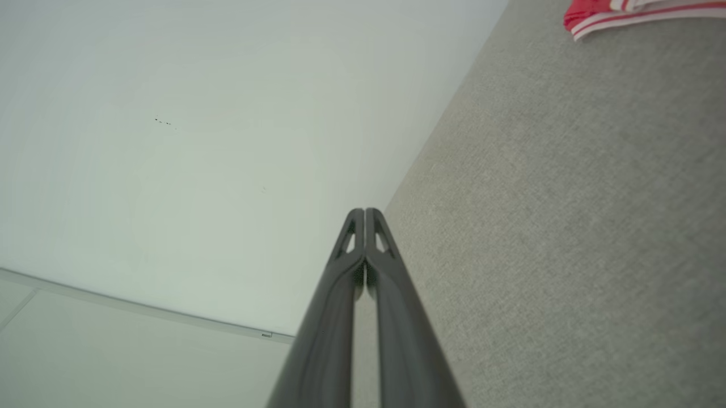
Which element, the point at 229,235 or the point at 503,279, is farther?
the point at 229,235

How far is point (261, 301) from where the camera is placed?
0.963 m

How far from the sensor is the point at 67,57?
1.706 ft

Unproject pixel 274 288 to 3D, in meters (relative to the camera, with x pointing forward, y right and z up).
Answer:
(0.922, -0.290, -0.299)

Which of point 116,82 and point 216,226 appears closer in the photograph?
point 116,82

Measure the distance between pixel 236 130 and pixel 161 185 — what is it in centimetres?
27.0

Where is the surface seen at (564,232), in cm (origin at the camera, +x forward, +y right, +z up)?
(16.6, 12.5, -2.0)

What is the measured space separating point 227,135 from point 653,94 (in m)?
0.678

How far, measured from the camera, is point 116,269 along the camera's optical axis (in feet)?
2.852

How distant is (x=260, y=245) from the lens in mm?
815

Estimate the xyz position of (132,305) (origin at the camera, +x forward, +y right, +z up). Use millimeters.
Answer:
(972, -829, -387)

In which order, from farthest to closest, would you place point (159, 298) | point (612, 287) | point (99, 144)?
point (159, 298), point (99, 144), point (612, 287)

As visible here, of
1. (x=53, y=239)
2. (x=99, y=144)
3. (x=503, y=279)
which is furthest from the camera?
(x=53, y=239)

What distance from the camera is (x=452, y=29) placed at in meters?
0.519

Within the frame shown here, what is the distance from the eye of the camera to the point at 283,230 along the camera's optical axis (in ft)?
2.567

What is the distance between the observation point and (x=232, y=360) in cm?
101.1

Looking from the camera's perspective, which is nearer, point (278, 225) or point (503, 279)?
point (503, 279)

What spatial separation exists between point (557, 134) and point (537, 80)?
6.4 centimetres

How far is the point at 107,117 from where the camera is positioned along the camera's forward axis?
600mm

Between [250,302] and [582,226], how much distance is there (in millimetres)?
1023

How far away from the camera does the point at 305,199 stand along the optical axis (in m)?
0.726

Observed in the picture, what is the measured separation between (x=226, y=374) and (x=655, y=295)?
1.207 m

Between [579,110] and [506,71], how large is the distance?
0.378 ft
